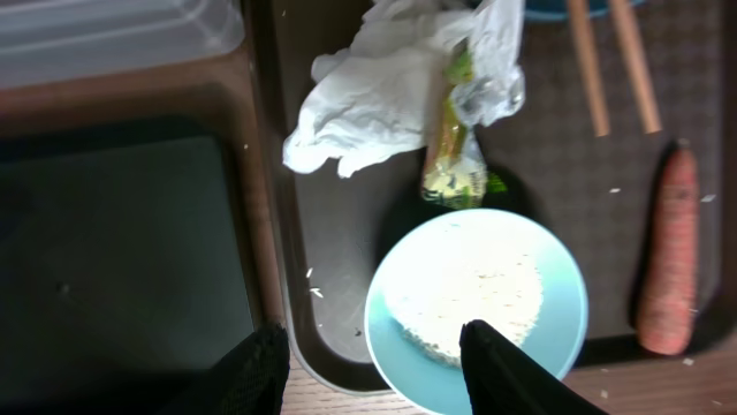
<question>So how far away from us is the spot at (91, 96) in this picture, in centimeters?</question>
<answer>Somewhere near 23 cm.</answer>
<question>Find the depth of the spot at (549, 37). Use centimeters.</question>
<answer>Estimated at 23 cm.</answer>
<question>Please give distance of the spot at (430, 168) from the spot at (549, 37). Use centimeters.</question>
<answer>approx 12 cm</answer>
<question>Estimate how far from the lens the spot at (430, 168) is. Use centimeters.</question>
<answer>Its depth is about 20 cm.</answer>
